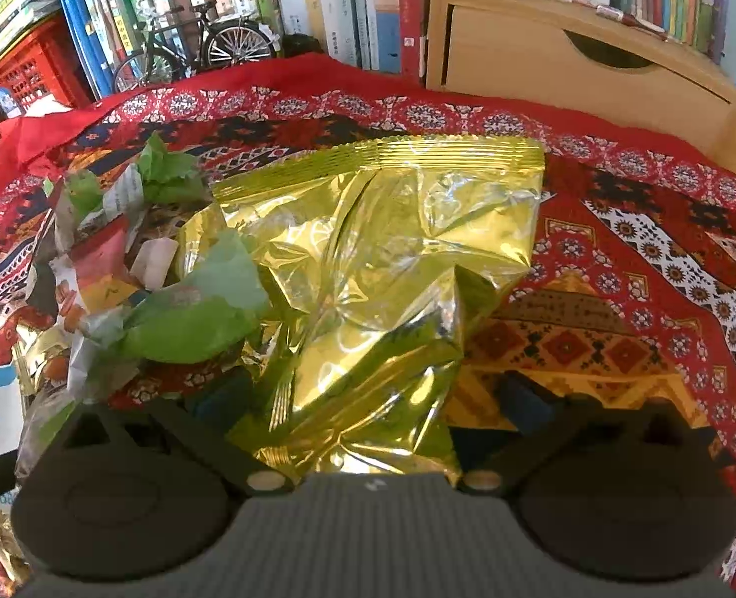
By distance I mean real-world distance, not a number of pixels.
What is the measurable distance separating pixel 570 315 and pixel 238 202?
0.520 ft

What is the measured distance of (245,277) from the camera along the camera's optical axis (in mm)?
134

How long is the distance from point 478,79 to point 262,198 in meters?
0.187

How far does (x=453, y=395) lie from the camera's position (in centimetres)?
14.6

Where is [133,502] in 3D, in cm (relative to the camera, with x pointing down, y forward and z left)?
(3.3, 4.4, 3.8)

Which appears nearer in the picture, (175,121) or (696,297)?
(696,297)

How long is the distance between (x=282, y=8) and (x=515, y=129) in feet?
0.740

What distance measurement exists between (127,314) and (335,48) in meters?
0.272

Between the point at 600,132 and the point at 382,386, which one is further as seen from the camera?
the point at 600,132

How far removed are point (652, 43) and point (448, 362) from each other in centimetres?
27.1

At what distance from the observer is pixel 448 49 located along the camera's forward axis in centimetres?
21.8

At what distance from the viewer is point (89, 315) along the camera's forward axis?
12.1 centimetres

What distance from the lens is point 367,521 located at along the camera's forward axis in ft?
0.157

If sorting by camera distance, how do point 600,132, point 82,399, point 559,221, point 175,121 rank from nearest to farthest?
1. point 82,399
2. point 559,221
3. point 600,132
4. point 175,121

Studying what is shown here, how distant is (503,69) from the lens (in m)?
0.210

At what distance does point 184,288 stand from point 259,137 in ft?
0.464

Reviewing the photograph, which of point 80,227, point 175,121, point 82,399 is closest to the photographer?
point 82,399

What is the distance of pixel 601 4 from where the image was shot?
17.4 centimetres

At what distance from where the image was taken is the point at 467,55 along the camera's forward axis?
0.210 meters

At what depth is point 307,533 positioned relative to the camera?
4.5 cm

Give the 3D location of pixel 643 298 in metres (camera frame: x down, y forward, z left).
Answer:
(0.001, 0.158, -0.146)

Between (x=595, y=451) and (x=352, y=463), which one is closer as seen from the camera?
(x=595, y=451)

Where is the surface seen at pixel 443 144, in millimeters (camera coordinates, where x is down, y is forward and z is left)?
(-51, 115, -25)
